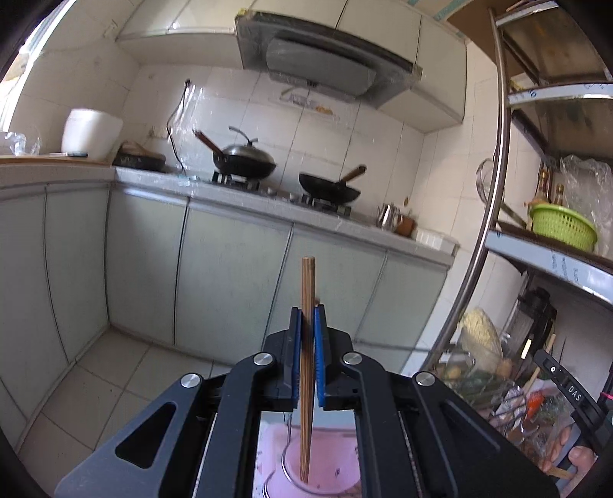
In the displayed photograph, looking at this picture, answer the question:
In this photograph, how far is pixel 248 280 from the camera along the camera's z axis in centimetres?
85.6

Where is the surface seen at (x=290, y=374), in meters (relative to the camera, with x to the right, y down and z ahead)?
(-0.006, 0.043, 0.076)

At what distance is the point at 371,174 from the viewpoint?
4.542 feet

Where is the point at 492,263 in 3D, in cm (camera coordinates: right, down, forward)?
(75.6, 4.6, 74.0)

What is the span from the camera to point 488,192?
0.457 meters

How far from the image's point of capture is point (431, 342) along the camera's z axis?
38.21 inches

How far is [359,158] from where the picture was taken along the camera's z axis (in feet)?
4.423

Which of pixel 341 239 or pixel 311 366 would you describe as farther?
pixel 341 239

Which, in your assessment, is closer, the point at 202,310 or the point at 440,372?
the point at 440,372

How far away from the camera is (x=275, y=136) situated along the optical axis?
124.5 cm

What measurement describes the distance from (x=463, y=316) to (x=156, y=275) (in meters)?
1.025

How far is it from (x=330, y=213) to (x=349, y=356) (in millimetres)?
960

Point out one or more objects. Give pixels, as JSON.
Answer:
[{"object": "clear glass jar", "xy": [307, 487]}, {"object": "green basket", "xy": [563, 226]}]

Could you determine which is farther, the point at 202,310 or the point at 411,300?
the point at 411,300

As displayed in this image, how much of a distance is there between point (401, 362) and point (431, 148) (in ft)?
4.309

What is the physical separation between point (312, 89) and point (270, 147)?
18.16 inches

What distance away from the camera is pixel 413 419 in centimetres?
5.8

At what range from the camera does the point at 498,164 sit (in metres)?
0.402
